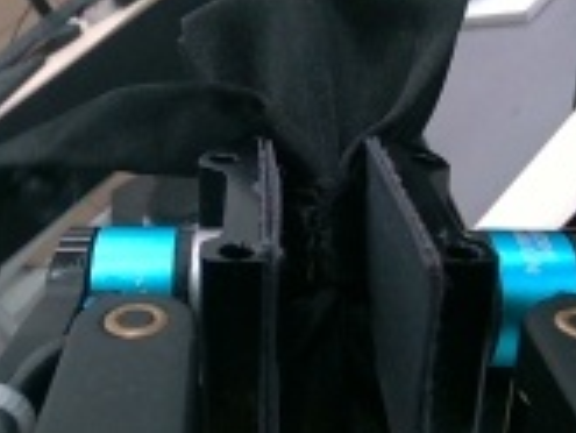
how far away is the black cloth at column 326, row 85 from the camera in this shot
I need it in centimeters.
Approx. 10.3 centimeters
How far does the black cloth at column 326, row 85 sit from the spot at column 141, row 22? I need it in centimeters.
Approx. 7.5 centimeters
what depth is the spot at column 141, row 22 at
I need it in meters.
Approx. 0.163 meters
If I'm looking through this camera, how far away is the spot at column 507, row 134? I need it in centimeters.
Approx. 160.6 centimeters
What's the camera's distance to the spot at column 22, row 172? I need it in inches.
Approx. 5.2 inches
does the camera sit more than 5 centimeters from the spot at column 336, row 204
Yes
